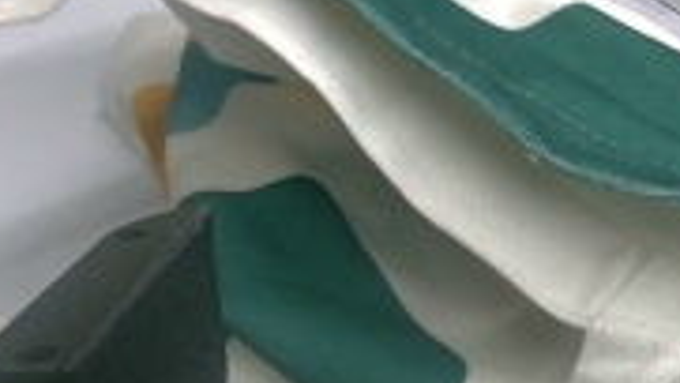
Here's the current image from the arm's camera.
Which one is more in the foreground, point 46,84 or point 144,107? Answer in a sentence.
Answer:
Of point 144,107 and point 46,84, the one nearer the lens is point 144,107.
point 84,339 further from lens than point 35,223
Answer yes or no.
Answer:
no
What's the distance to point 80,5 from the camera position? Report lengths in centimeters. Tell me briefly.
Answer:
Measured from the camera, point 80,5 is 44.8 centimetres away.
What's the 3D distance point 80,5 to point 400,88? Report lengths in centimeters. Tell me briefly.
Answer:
distance from point 80,5 to point 400,88 is roughly 32.3 centimetres
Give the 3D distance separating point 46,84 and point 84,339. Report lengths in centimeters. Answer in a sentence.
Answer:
Point 84,339 lies at a distance from point 46,84 of about 34.7 centimetres.
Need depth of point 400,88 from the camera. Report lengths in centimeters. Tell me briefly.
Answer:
The camera's distance to point 400,88 comes out to 16.7 centimetres.
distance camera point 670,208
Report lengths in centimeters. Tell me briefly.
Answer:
Point 670,208 sits 14.0 centimetres from the camera.
